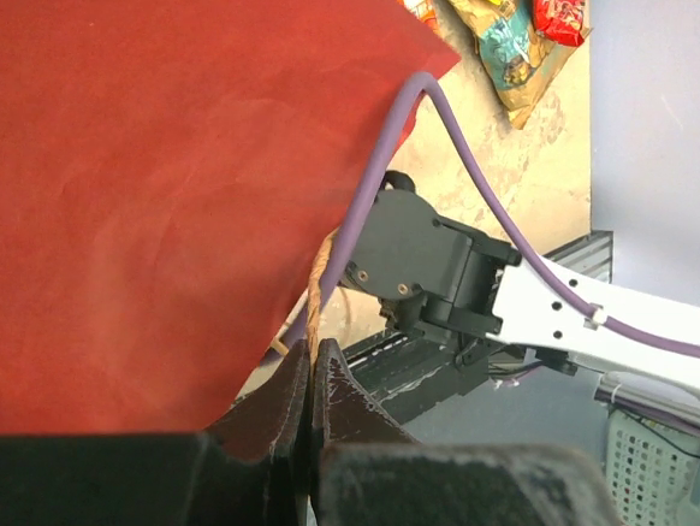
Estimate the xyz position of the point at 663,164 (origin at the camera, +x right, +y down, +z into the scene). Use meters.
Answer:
(0.484, -0.152, 0.724)

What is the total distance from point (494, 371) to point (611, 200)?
0.374m

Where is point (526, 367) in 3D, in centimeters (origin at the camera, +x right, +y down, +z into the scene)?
(27.0, 16.1, 71.7)

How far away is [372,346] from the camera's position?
0.548 m

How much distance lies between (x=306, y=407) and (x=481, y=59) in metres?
0.560

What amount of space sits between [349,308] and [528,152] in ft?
1.173

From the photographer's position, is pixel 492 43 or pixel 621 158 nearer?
pixel 492 43

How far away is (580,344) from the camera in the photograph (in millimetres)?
288

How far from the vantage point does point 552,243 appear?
0.738 meters

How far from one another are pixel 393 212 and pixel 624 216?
0.716 metres

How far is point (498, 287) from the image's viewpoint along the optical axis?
0.322 metres

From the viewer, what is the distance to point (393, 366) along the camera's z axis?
56.8 cm

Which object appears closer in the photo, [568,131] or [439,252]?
[439,252]

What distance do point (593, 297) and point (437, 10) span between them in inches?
15.37

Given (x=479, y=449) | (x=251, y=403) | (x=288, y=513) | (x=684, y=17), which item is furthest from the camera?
(x=684, y=17)

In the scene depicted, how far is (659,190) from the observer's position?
0.738m

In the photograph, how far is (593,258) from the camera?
802 millimetres

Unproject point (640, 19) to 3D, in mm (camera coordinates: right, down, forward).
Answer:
(427, -357, 692)

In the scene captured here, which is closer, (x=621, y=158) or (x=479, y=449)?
(x=479, y=449)

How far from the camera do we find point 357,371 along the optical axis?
0.537 metres

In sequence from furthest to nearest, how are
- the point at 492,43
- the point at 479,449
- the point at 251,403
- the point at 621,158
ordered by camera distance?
the point at 621,158 > the point at 492,43 > the point at 251,403 > the point at 479,449

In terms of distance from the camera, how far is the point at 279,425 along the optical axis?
8.0 cm

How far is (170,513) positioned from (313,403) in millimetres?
66
